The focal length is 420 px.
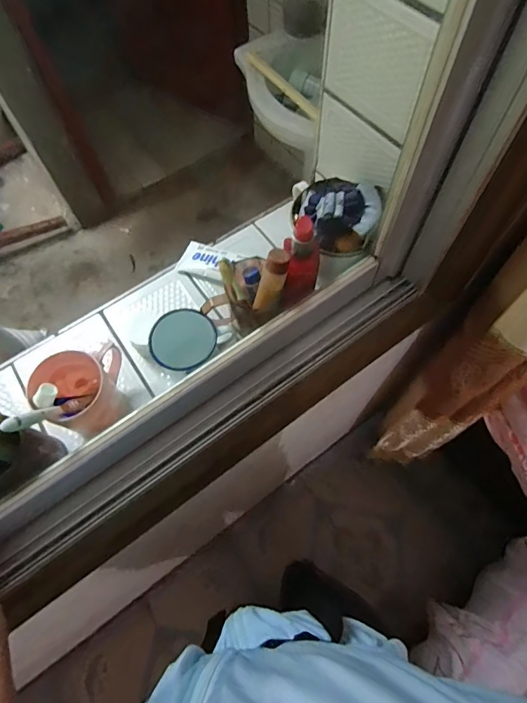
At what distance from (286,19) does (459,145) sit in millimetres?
1185

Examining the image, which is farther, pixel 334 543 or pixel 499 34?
pixel 334 543

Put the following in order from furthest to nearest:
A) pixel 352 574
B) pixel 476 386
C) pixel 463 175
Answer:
pixel 352 574
pixel 476 386
pixel 463 175

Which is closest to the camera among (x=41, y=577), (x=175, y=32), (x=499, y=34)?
(x=499, y=34)

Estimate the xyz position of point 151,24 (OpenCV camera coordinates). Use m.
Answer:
(-0.486, -1.425, 1.760)

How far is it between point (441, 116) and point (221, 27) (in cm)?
196.0

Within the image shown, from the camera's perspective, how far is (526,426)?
3.066ft

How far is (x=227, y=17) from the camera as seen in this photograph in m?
1.812

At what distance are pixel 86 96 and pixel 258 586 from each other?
79.89 inches

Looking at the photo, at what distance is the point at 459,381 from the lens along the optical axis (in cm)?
75.9

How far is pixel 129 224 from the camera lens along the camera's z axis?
6.378 feet

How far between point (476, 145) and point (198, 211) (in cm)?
161.6

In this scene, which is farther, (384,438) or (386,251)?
(384,438)

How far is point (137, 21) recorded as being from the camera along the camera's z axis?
1.730 m

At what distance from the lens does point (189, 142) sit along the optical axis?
205.8 centimetres

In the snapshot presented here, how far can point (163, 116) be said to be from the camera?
1.963 metres

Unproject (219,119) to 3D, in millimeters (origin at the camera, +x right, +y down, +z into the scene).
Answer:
(-218, -1164, 2049)

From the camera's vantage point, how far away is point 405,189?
1.466 feet

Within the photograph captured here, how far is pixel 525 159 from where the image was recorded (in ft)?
1.367

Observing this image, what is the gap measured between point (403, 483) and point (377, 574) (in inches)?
11.37

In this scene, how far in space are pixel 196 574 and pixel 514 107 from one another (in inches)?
55.49

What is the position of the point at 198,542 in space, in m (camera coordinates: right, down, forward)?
(-0.177, 0.519, 1.186)
